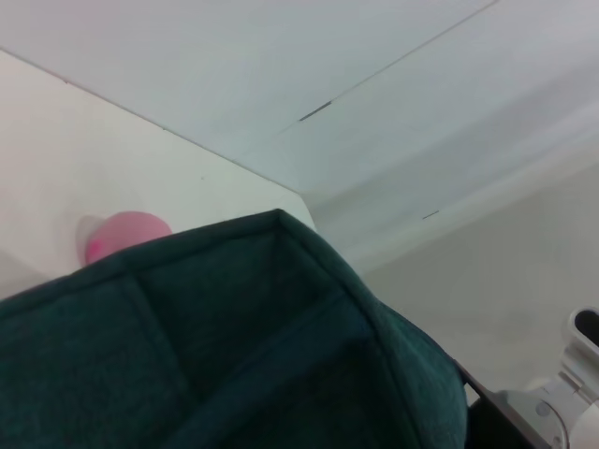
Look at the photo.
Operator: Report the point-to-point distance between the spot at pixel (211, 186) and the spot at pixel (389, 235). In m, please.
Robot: 0.841
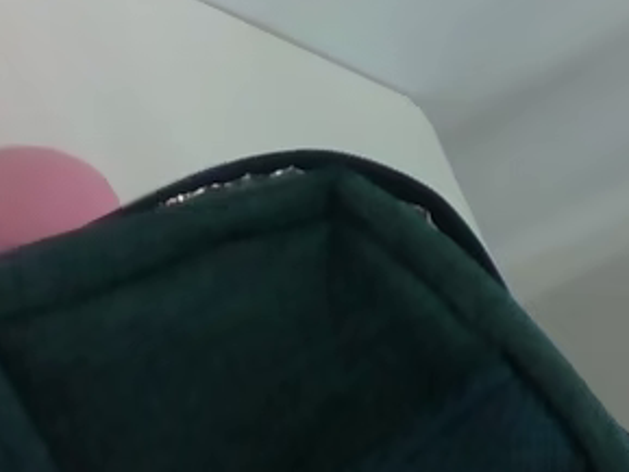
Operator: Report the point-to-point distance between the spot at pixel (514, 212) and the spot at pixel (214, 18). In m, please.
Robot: 0.675
